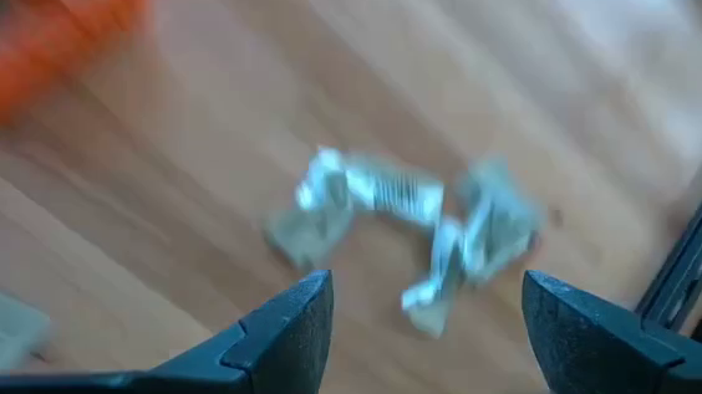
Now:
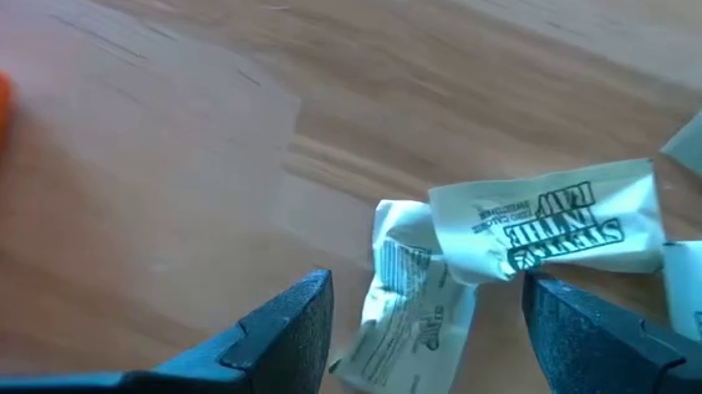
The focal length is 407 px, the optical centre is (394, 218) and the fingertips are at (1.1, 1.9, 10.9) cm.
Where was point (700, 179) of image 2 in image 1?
[457, 196]
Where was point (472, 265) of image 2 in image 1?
[359, 197]
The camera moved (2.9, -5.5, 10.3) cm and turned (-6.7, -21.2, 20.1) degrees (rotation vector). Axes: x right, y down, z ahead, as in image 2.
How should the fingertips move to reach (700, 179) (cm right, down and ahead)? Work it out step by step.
Same point in image 1: (457, 196)
Lens distortion: small
With the camera's turn undone = (457, 196) rotated by (6.7, 21.2, -20.1) degrees = (605, 89)
Parallax in x = 605 - 700 = -95 px
Pixels from centre = 605 - 394 = 211 px
Depth = (focal length * move right - pixels from centre * move ahead) / parallax = (407 * 2.9 - 211 * 10.3) / (-95) = (1180.3 - 2173.3) / (-95) = -993 / (-95) = 10.5 cm
Right of the camera = (x - centre x) * depth / focal length = (700 - 394) * 10.5 / 407 = 7.9 cm
Down from the camera = (y - centre y) * depth / focal length = (179 - 218) * 10.5 / 407 = -1.0 cm
From the fingertips = (right, down, depth) - fingertips = (7.9, -1.0, 10.5) - (1.1, 1.9, 10.9) = (6.8, -2.9, -0.4) cm
Between the fingers? no
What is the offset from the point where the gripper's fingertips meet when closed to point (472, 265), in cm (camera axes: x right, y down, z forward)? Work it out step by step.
Same point in image 1: (359, 197)
Lens distortion: small
With the camera's turn undone = (359, 197) rotated by (6.7, 21.2, -20.1) degrees = (496, 134)
Parallax in y = 134 - 265 = -131 px
Pixels from centre = 134 - 218 = -84 px
Depth = (focal length * move down - pixels from centre * move ahead) / parallax = (407 * (-5.5) - (-84) * 10.3) / (-131) = (-2238.5 - (-865.2)) / (-131) = -1373.3 / (-131) = 10.5 cm
Right of the camera = (x - centre x) * depth / focal length = (472 - 394) * 10.5 / 407 = 2.0 cm
Down from the camera = (y - centre y) * depth / focal length = (265 - 218) * 10.5 / 407 = 1.2 cm
From the fingertips = (right, down, depth) - fingertips = (2.0, 1.2, 10.5) - (1.1, 1.9, 10.9) = (0.9, -0.7, -0.4) cm
Between the fingers? yes
